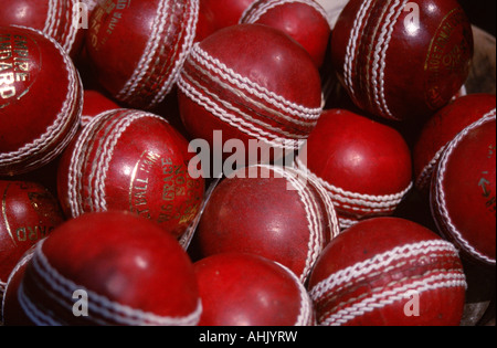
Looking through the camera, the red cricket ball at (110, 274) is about 255 millimetres away.
